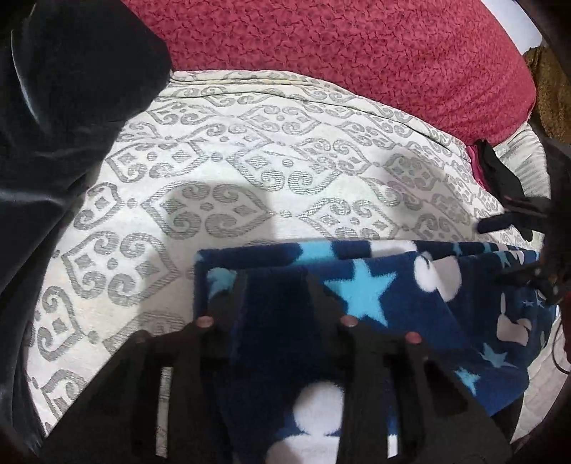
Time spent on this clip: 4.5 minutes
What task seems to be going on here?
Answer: Someone or something seems to be folding or straightening a piece of soft fabric on a bed.
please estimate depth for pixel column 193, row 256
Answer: 147 millimetres
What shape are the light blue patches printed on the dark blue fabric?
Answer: They are shaped like five-pointed stars.
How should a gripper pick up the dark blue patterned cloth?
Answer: Pinch it gently by an edge or corner and lift slowly so it doesn't bunch up or pull the bedding along.
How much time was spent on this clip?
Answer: 4.5 minutes
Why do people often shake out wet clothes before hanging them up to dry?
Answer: Shaking them out loosens wrinkles and helps them dry more evenly.
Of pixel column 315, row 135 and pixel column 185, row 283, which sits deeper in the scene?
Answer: pixel column 315, row 135
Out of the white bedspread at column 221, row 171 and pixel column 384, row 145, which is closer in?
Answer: the white bedspread at column 221, row 171
